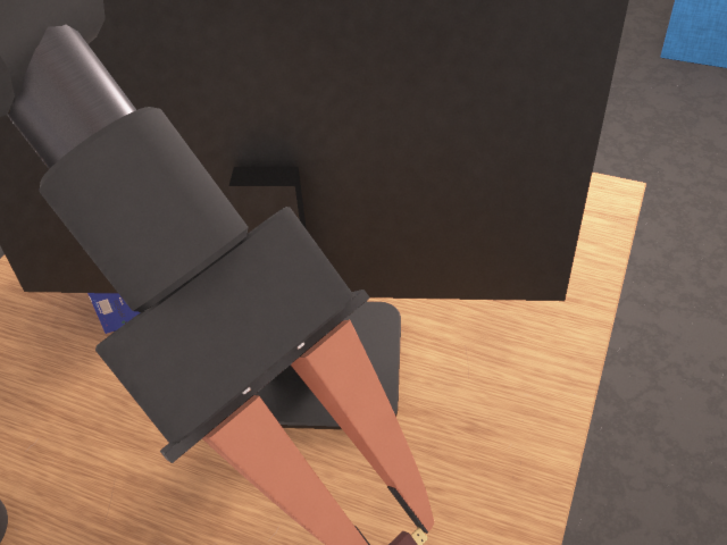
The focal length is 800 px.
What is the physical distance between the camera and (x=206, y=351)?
1.207 feet

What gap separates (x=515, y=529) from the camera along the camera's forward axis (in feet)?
2.432

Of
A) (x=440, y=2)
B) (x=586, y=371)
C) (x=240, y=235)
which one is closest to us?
(x=240, y=235)

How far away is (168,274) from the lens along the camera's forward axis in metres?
0.352

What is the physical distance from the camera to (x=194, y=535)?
75.0 centimetres

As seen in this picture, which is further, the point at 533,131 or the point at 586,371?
the point at 586,371

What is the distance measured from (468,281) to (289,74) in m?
0.272

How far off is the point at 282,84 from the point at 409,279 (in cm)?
24.0

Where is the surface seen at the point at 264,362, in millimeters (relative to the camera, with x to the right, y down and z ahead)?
(-47, 42, 378)

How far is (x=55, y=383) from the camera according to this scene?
878 millimetres

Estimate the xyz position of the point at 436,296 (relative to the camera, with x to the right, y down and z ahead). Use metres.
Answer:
(0.072, 0.024, 0.786)

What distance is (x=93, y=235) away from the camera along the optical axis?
354 mm

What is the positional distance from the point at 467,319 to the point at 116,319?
1.312 ft

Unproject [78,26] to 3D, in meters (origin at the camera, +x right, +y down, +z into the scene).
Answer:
(-0.131, -0.113, 0.370)

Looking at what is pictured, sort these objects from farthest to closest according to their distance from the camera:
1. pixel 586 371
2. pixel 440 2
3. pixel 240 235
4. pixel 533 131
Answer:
pixel 586 371 > pixel 533 131 > pixel 440 2 > pixel 240 235

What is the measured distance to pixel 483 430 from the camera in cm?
81.5

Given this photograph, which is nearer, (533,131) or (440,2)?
(440,2)

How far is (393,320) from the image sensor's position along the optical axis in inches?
35.69

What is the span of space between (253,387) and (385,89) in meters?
0.311

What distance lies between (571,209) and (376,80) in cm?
21.0

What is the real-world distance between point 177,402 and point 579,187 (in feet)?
1.415

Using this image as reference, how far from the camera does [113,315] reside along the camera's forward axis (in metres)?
0.908

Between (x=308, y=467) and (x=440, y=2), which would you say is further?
(x=440, y=2)
